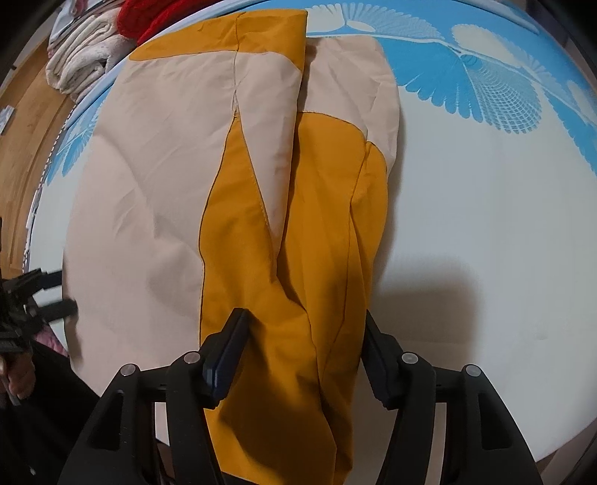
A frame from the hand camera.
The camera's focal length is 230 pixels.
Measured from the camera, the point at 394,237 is 142 millimeters away.
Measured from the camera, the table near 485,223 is 125 millimeters away.
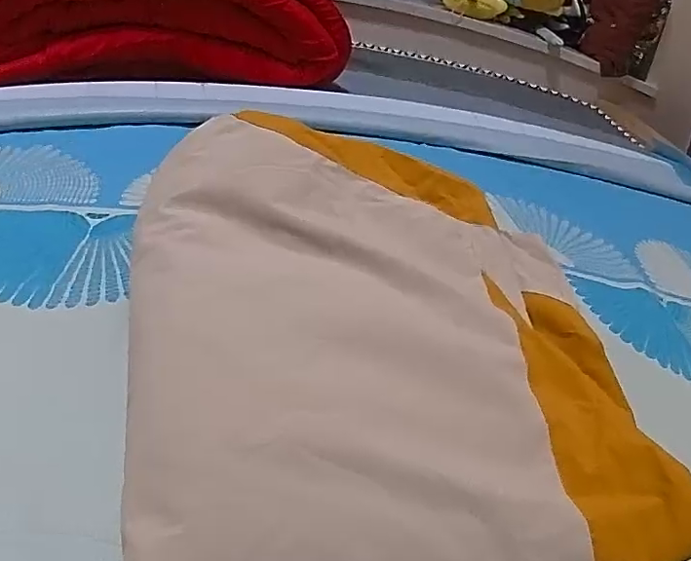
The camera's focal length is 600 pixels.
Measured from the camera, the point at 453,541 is 227 millimeters away.
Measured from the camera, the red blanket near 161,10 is 779 millimeters away.
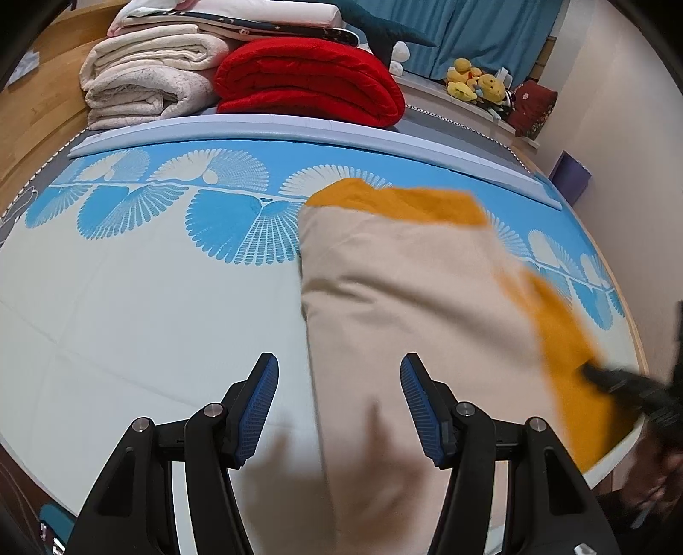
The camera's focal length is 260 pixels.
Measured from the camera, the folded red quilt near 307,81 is 541 millimeters away.
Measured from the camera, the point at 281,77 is 522 millimeters away.
